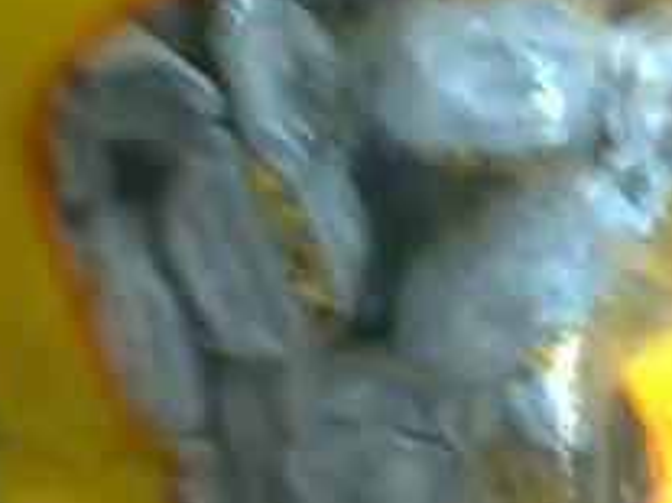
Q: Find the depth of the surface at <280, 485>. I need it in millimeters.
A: Roughly 108 mm
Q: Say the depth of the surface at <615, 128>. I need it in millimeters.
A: Roughly 103 mm
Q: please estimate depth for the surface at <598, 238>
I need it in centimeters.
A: Roughly 10.4 cm
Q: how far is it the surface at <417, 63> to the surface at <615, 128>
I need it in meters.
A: Roughly 0.020 m
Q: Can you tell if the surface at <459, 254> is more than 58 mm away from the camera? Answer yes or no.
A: Yes
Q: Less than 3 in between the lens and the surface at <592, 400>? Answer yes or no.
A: No
